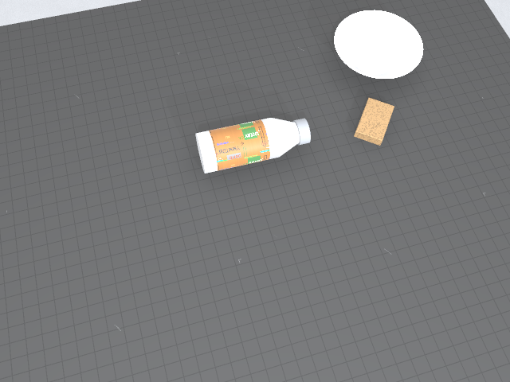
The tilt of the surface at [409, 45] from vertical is 42 degrees.
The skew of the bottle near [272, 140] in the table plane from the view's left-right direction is 15 degrees.
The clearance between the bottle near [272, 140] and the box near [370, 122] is 6.2 centimeters.
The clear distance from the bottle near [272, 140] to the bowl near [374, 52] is 9.5 centimeters.
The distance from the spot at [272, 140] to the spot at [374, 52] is 22.1 centimeters.
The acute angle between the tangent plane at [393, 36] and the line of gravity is 42 degrees.
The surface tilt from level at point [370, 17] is 48 degrees.
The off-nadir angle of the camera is 26 degrees.
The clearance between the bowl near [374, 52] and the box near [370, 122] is 2.5 centimeters.
